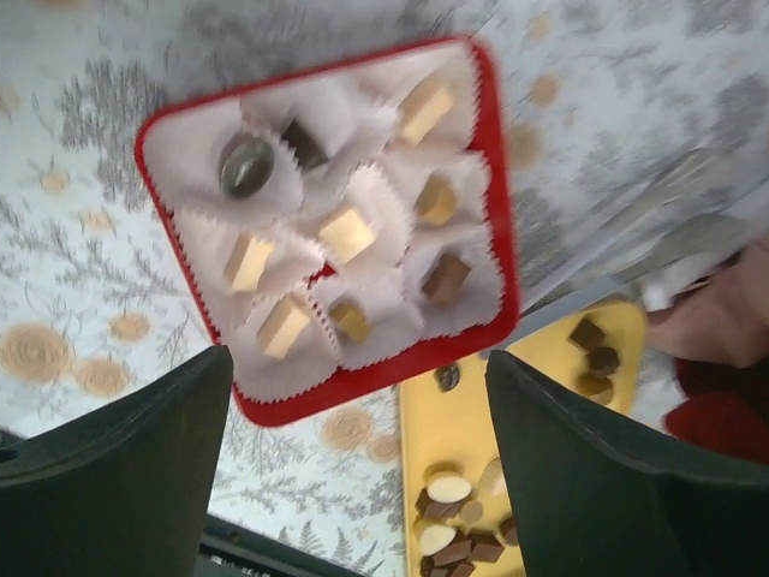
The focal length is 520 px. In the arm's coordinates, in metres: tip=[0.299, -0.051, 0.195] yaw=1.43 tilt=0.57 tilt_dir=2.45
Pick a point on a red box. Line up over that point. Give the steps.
Red box: pixel (431, 354)
Going straight down, the gripper lands at: (273, 222)
Error right in the picture ≈ 0.095 m
Error up in the picture ≈ -0.090 m
Picture right, in the arm's axes = (cos(yaw), sin(yaw)) = (cos(1.43), sin(1.43)) = (0.140, 0.990)
Picture up, in the arm's axes = (-sin(yaw), cos(yaw)) = (-0.990, 0.140)
Move = error right × picture right + error up × picture up = 0.095 × (0.140, 0.990) + (-0.090) × (-0.990, 0.140) = (0.102, 0.081) m
New position = tip + move = (0.299, -0.051) + (0.102, 0.081) = (0.401, 0.030) m
Distance to move = √(0.102² + 0.081²) = 0.130 m
Already lined up (within 0.02 m)? 0.130 ≥ 0.02, so no
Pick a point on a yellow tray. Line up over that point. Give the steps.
Yellow tray: pixel (446, 417)
Going straight down, the gripper lands at: (273, 222)
Error right in the picture ≈ 0.131 m
Error up in the picture ≈ -0.176 m
Picture right, in the arm's axes = (cos(yaw), sin(yaw)) = (cos(1.43), sin(1.43)) = (0.140, 0.990)
Picture up, in the arm's axes = (-sin(yaw), cos(yaw)) = (-0.990, 0.140)
Move = error right × picture right + error up × picture up = 0.131 × (0.140, 0.990) + (-0.176) × (-0.990, 0.140) = (0.193, 0.105) m
New position = tip + move = (0.299, -0.051) + (0.193, 0.105) = (0.492, 0.054) m
Distance to move = √(0.193² + 0.105²) = 0.220 m
Already lined up (within 0.02 m)? 0.220 ≥ 0.02, so no
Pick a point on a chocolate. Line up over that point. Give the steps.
Chocolate: pixel (311, 156)
Going straight down, the gripper lands at: (273, 222)
Error right in the picture ≈ 0.024 m
Error up in the picture ≈ 0.036 m
Picture right, in the arm's axes = (cos(yaw), sin(yaw)) = (cos(1.43), sin(1.43)) = (0.140, 0.990)
Picture up, in the arm's axes = (-sin(yaw), cos(yaw)) = (-0.990, 0.140)
Move = error right × picture right + error up × picture up = 0.024 × (0.140, 0.990) + 0.036 × (-0.990, 0.140) = (-0.032, 0.029) m
New position = tip + move = (0.299, -0.051) + (-0.032, 0.029) = (0.267, -0.022) m
Distance to move = √((-0.032)² + 0.029²) = 0.043 m
Already lined up (within 0.02 m)? 0.043 ≥ 0.02, so no
